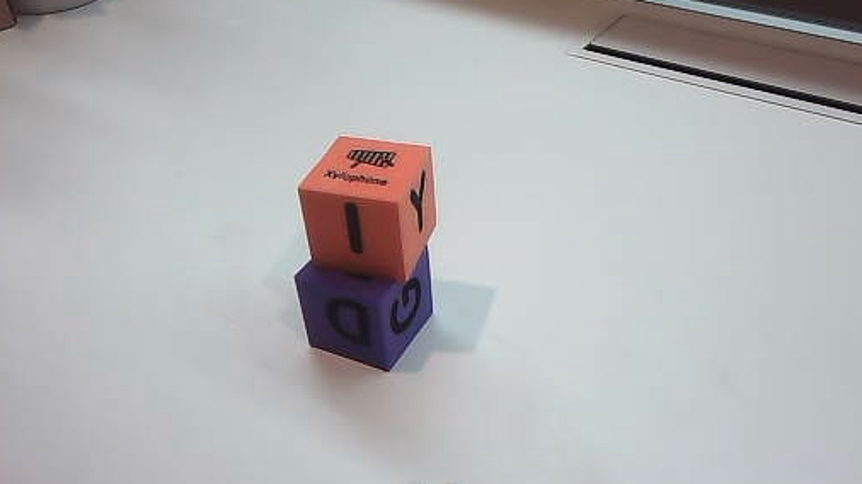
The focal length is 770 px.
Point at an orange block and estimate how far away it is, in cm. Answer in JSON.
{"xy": [368, 195], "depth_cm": 36.1}
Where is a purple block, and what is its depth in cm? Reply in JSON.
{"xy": [365, 319], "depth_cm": 38.5}
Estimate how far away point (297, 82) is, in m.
0.68
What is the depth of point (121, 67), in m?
0.70
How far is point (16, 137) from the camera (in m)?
0.60
